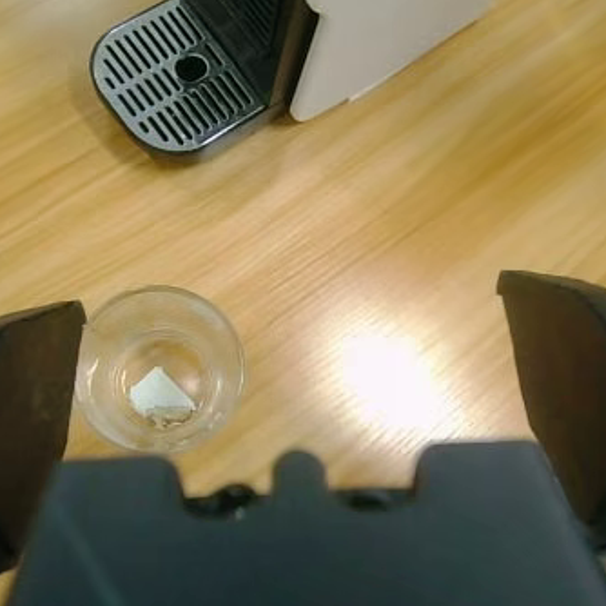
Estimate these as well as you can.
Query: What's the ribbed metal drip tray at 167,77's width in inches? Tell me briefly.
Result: Looks like 2.9 inches.
